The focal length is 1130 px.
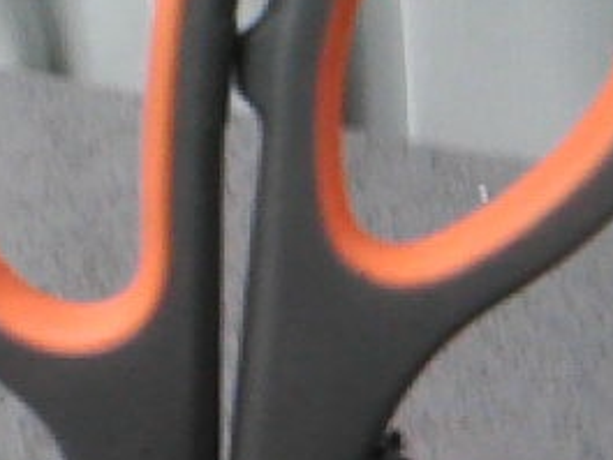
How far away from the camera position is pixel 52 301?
0.370 ft

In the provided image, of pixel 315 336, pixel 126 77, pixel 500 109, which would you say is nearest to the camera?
pixel 315 336

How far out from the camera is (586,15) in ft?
1.295

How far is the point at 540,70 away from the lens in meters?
0.410

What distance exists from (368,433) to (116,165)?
1.145ft

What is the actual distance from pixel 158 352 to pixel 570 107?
328 millimetres

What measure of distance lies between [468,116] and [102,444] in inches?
13.26

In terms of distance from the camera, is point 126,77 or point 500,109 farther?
point 126,77

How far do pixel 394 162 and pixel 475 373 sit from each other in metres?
0.126

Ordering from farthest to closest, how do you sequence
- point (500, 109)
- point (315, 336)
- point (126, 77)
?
1. point (126, 77)
2. point (500, 109)
3. point (315, 336)

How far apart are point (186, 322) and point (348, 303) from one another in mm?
16

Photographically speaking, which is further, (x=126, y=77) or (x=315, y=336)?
(x=126, y=77)

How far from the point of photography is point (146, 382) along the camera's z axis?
0.361 feet

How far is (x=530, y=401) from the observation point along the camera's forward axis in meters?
0.316

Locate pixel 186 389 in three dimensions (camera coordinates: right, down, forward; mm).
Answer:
(-12, 16, 111)

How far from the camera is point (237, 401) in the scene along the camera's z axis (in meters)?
0.118

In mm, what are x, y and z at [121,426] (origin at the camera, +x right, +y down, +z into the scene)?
(-18, 19, 111)

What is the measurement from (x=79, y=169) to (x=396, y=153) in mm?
127

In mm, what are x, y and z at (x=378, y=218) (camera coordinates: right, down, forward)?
(25, -4, 401)

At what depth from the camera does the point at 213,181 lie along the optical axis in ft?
0.370

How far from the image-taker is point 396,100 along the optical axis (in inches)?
17.76

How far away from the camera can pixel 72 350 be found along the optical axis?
0.109m
